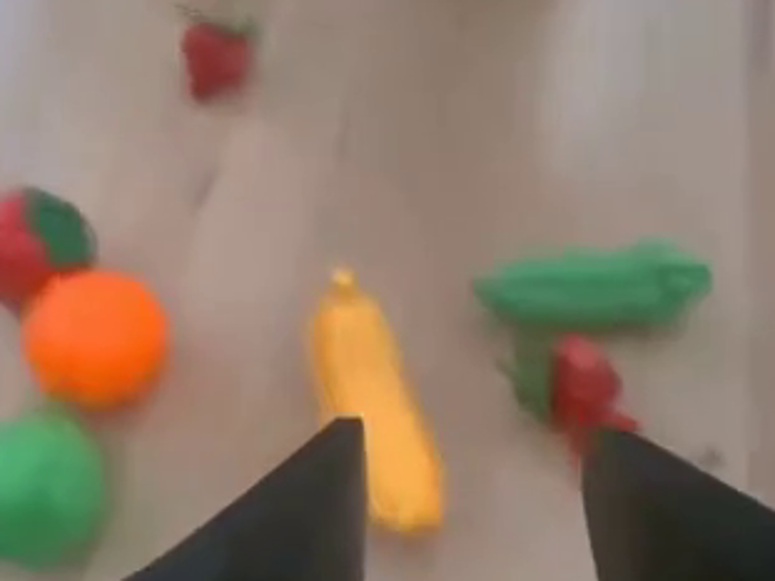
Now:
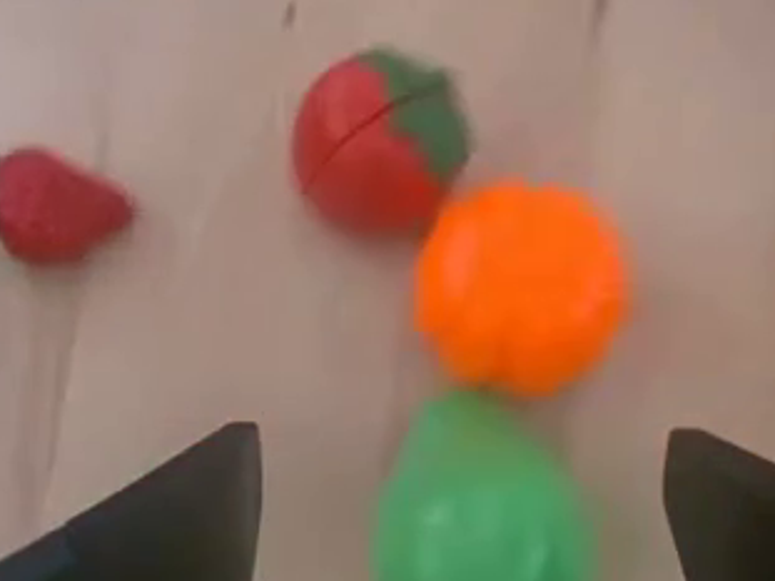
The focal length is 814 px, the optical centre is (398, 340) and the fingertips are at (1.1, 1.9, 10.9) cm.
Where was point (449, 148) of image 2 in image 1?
[70, 247]
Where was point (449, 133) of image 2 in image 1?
[73, 239]
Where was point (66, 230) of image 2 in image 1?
out of view
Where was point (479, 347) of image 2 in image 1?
[56, 368]
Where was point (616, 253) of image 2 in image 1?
[164, 320]
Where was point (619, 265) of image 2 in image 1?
[165, 328]
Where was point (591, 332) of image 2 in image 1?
[126, 360]
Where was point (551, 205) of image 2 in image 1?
[116, 281]
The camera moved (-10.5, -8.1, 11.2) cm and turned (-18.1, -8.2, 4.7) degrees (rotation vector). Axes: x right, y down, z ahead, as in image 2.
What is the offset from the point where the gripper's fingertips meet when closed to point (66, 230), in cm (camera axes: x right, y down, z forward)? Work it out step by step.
Same point in image 1: out of view, so can't triangulate
Estimated depth ~ 22.1 cm
Right of the camera = (x - centre x) * depth / focal length = (66 - 398) * 22.1 / 814 = -9.0 cm
Down from the camera = (y - centre y) * depth / focal length = (230 - 340) * 22.1 / 814 = -3.0 cm
From the fingertips = (right, down, depth) - fingertips = (-9.0, -3.0, 22.1) - (1.1, 1.9, 10.9) = (-10.1, -4.9, 11.2) cm
Would the fingertips close on that exact spot? no
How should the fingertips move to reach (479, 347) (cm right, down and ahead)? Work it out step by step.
Same point in image 1: (56, 368)
Lens distortion: small
With the camera's turn undone = (56, 368) rotated by (18.1, 8.2, -4.7) degrees = (171, 133)
Parallax in x = 171 - 479 = -308 px
Pixels from centre = 171 - 398 = -227 px
Depth = (focal length * move right - pixels from centre * move ahead) / parallax = (814 * (-10.5) - (-227) * 11.2) / (-308) = (-8547 - (-2542.4)) / (-308) = -6004.6 / (-308) = 19.5 cm
Right of the camera = (x - centre x) * depth / focal length = (479 - 398) * 19.5 / 814 = 1.9 cm
Down from the camera = (y - centre y) * depth / focal length = (347 - 340) * 19.5 / 814 = 0.2 cm
From the fingertips = (right, down, depth) - fingertips = (1.9, 0.2, 19.5) - (1.1, 1.9, 10.9) = (0.8, -1.7, 8.6) cm
Would the fingertips close on that exact spot? no
